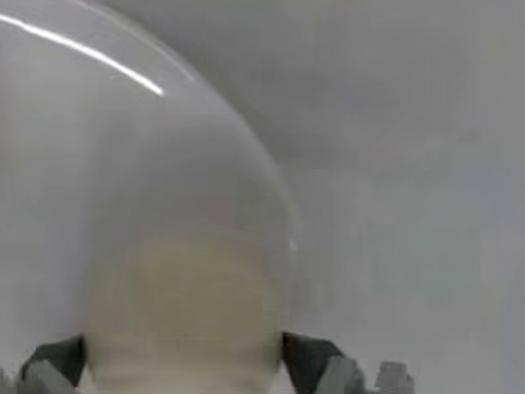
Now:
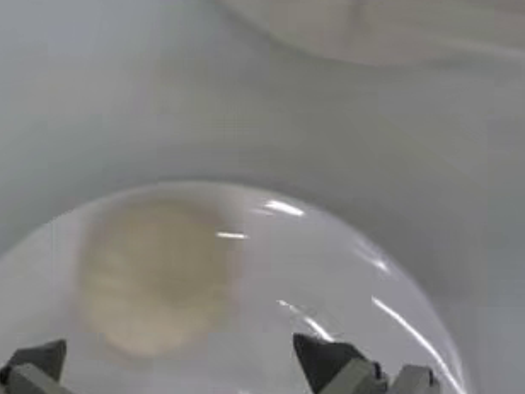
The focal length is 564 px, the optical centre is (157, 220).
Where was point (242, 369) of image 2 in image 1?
[5, 249]
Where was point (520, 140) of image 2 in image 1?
out of view
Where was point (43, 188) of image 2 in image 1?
out of view
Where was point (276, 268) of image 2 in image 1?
[54, 102]
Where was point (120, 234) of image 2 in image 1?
out of view
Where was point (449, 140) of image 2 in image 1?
out of view
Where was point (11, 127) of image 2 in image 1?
out of view
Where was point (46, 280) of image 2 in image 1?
out of view
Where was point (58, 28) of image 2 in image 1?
out of view
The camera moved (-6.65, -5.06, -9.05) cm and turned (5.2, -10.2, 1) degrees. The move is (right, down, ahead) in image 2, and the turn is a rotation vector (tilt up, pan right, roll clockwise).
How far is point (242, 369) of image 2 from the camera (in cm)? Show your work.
Same point in image 1: (5, 249)
Lens distortion: small
With the camera's turn undone = (5, 249) rotated by (-5.2, 10.2, -1) degrees = (109, 301)
Shift in x = 109 - 242 = -133 px
Pixels from centre = 109 - 157 = -48 px
Depth = (focal length * move right - pixels from centre * move ahead) / shift = (564 * (-6.65) - (-48) * (-9.05)) / (-133) = (-3750.6 - 434.4) / (-133) = -4185 / (-133) = 31.5 cm
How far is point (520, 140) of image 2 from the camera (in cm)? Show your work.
Same point in image 1: out of view, so can't triangulate
Depth by eye ≈ 33.9 cm
